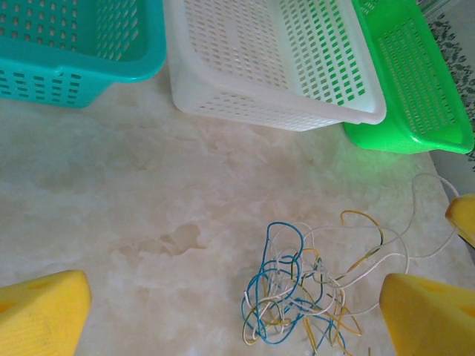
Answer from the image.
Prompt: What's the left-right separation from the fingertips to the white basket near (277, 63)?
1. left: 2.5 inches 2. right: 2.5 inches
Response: 2

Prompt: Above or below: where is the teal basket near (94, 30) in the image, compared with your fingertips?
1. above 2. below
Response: 1

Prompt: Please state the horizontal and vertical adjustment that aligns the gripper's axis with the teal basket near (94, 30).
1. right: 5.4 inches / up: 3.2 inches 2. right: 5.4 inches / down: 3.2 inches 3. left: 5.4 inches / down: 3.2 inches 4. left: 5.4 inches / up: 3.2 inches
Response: 4

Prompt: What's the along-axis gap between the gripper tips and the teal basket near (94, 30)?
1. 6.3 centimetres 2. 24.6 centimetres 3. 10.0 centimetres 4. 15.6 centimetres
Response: 2

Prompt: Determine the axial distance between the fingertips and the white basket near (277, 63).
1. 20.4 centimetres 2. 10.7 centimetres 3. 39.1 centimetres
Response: 3

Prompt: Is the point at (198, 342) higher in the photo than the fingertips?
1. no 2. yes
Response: 1

